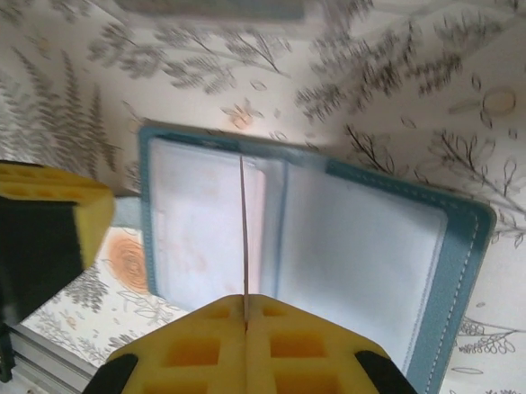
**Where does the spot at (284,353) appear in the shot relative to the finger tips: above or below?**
below

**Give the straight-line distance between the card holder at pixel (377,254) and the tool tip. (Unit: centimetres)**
roughly 7.2 cm

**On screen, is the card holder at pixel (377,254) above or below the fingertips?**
above

